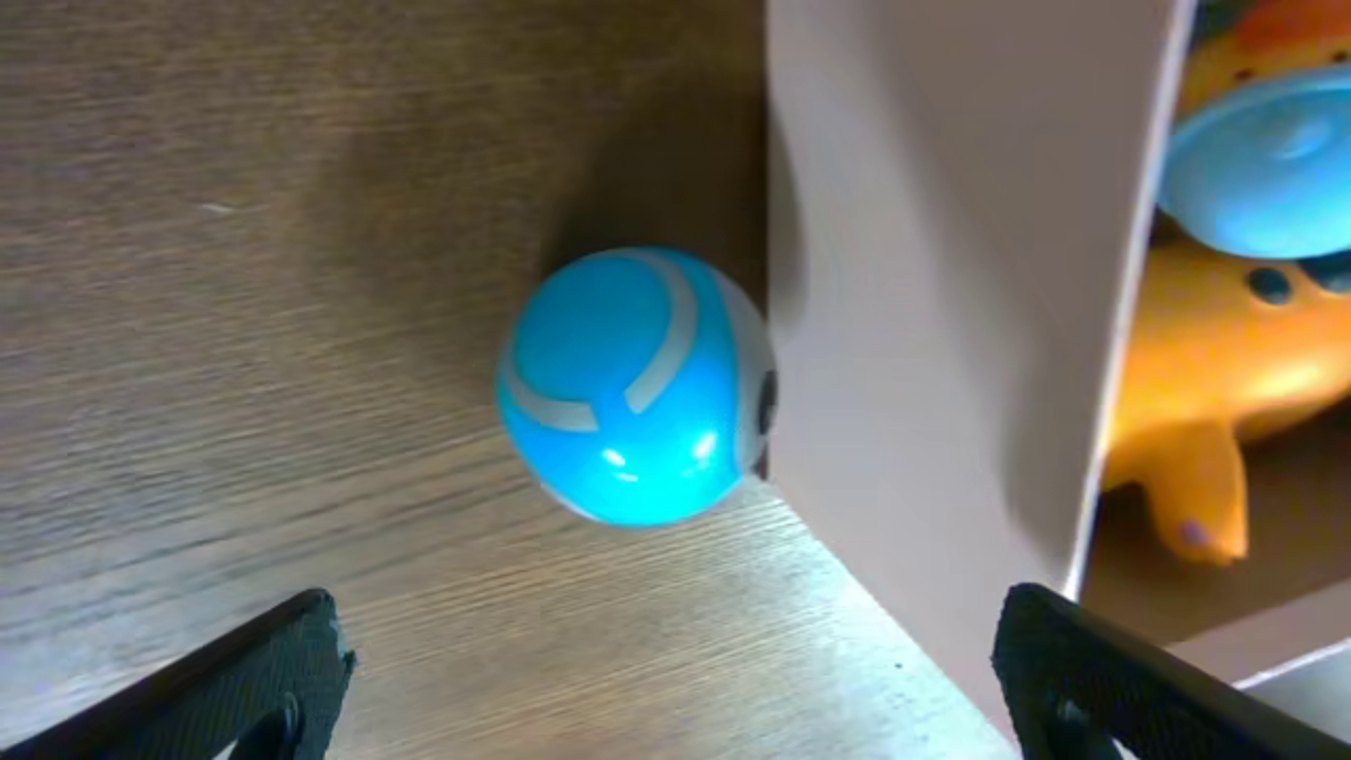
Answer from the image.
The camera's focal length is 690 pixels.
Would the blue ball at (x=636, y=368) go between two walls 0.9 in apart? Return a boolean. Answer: false
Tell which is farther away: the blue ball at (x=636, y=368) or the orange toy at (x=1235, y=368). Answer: the orange toy
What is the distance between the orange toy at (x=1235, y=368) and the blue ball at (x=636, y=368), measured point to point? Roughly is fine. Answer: about 6 in
